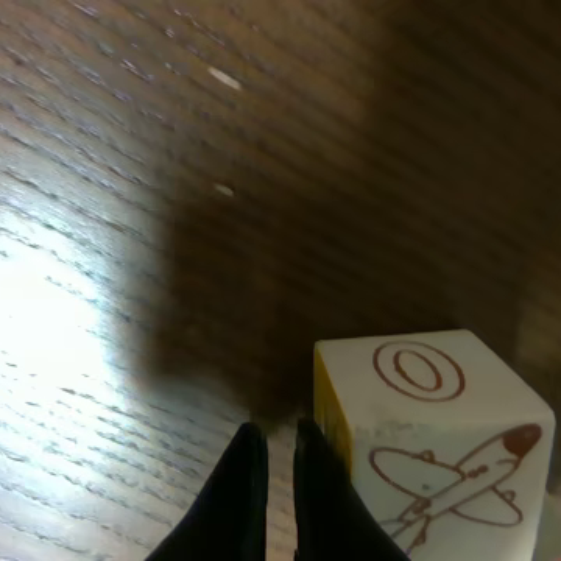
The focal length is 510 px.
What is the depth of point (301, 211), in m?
0.089
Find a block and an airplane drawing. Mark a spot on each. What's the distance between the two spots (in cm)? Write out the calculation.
Block: pixel (438, 426), depth ≈ 7.4 cm
Airplane drawing: pixel (455, 490), depth ≈ 7.8 cm
Gap in the image plane ≈ 1.2 cm
Depth gap = 7.8 - 7.4 = 0.4 cm
Total distance = √(gap in the image plane² + depth gap²) = √(1.2² + 0.4²) = 1.3 cm
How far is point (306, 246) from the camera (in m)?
0.092
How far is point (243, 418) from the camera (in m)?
0.102
